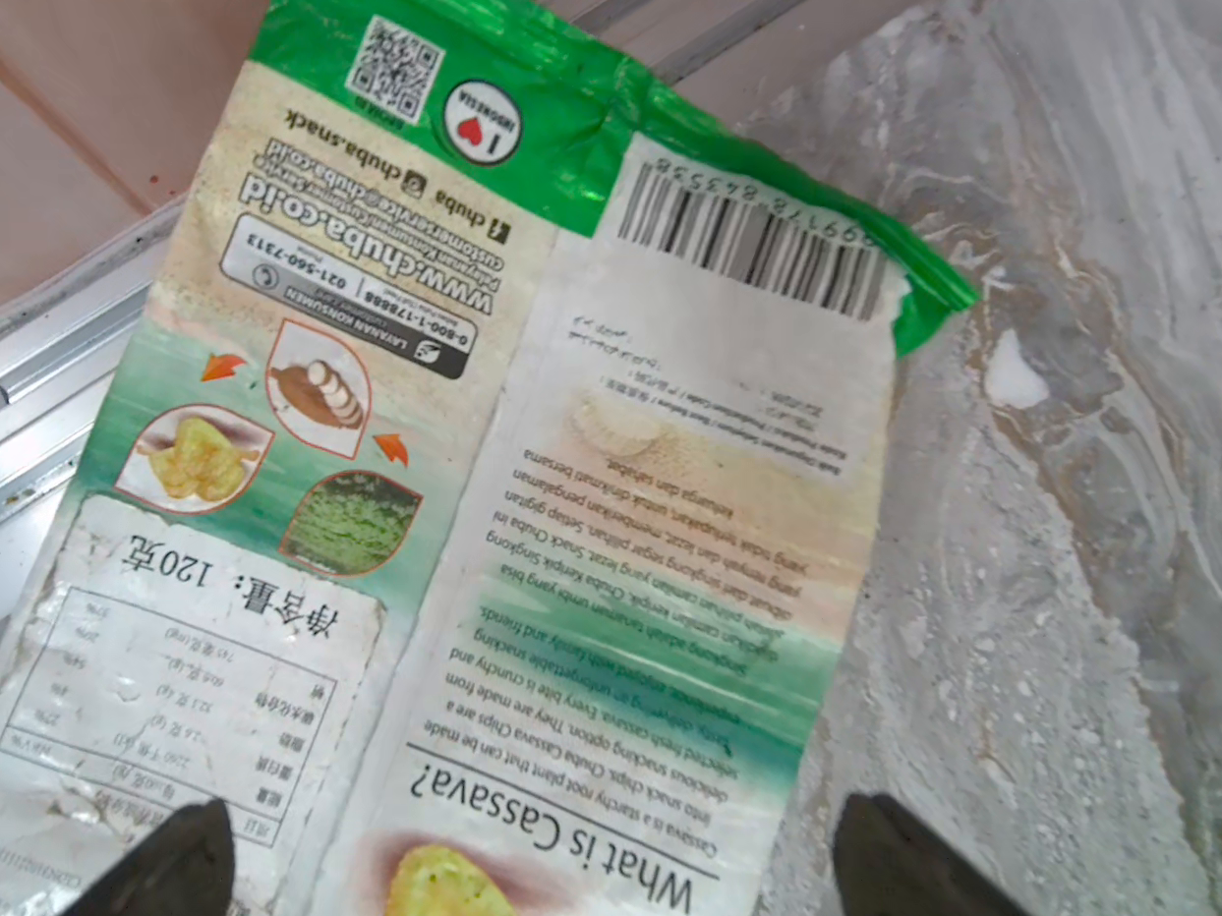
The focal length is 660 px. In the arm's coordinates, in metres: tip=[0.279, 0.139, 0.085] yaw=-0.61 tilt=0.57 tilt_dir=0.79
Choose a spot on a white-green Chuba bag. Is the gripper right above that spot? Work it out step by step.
White-green Chuba bag: pixel (525, 459)
Where the gripper would land: (504, 698)
Error right in the image ≈ 0.005 m
Error up in the image ≈ 0.054 m
Image right, in the arm's axes = (cos(yaw), sin(yaw)) = (cos(-0.61), sin(-0.61)) = (0.820, -0.573)
Image up, in the arm's axes = (-sin(yaw), cos(yaw)) = (0.573, 0.820)
Move = error right × image right + error up × image up = 0.005 × (0.820, -0.573) + 0.054 × (0.573, 0.820) = (0.035, 0.041) m
Goal = tip + move = (0.279, 0.139) + (0.035, 0.041) = (0.314, 0.180) m
Distance to move = √(0.035² + 0.041²) = 0.054 m
Lined up (within 0.02 m)? 0.054 ≥ 0.02, so no
